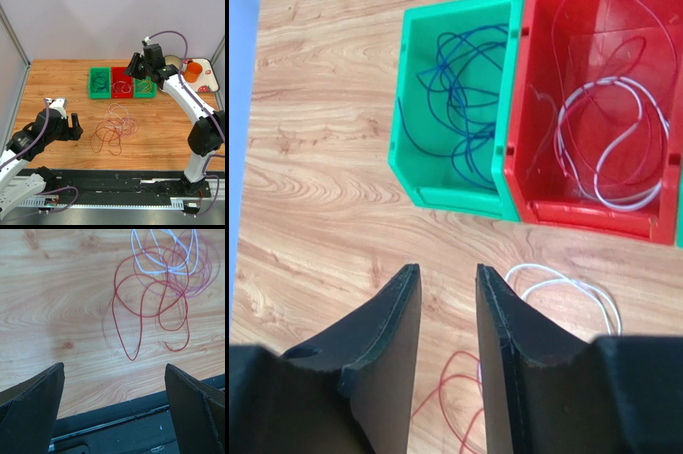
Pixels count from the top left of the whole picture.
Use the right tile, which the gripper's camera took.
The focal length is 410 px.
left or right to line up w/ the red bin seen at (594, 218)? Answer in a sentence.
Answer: Measured against the claw, the red bin seen at (594, 218) lies right.
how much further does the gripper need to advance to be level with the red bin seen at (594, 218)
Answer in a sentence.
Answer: The remaining forward travel before the fingers are even with the red bin seen at (594, 218) is 0.121 metres.
